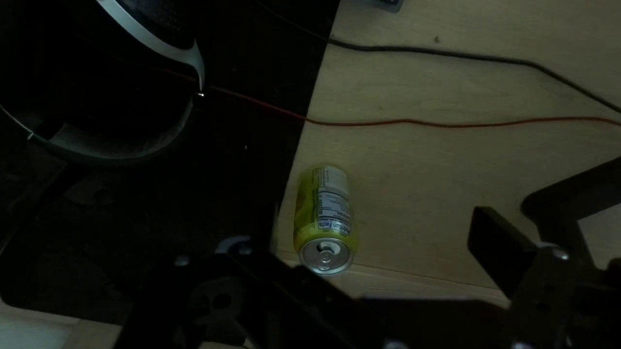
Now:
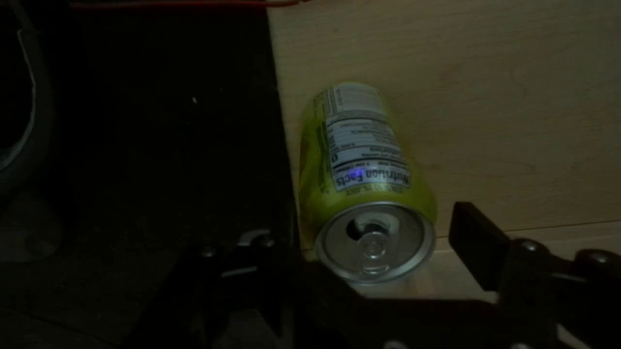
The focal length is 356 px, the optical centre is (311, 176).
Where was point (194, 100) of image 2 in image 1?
[245, 147]
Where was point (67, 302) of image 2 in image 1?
[91, 239]
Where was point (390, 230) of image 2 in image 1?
[335, 252]
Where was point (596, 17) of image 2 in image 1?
[456, 176]
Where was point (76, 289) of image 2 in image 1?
[104, 232]
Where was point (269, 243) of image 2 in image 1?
on the gripper
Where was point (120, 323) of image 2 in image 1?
[122, 264]
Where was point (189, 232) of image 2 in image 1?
[203, 217]
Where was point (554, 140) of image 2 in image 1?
[428, 227]
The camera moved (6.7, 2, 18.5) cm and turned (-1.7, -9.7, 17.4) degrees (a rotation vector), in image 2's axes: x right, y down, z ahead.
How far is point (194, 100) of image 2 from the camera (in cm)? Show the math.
Match in image 1: (245, 147)
Lens distortion: small
Without the rotation = (245, 147) rotated by (1.7, 9.7, -17.4) degrees = (298, 149)
Disparity in x = 298 - 194 = 104 px
Pixels from centre = 298 - 311 = -13 px
Depth = (focal length · move right - pixels from centre · move ahead) / disparity = (356 · 6.7 - (-13) · 18.5) / 104 = (2385.2 - (-240.5)) / 104 = 2625.7 / 104 = 25.2 cm
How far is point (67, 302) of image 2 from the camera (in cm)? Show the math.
Match in image 1: (91, 239)
Lens distortion: small
Without the rotation = (91, 239) rotated by (1.7, 9.7, -17.4) degrees = (191, 273)
Disparity in x = 191 - 67 = 124 px
Pixels from centre = 191 - 311 = -120 px
Depth = (focal length · move right - pixels from centre · move ahead) / disparity = (356 · 6.7 - (-120) · 18.5) / 124 = (2385.2 - (-2220)) / 124 = 4605.2 / 124 = 37.1 cm
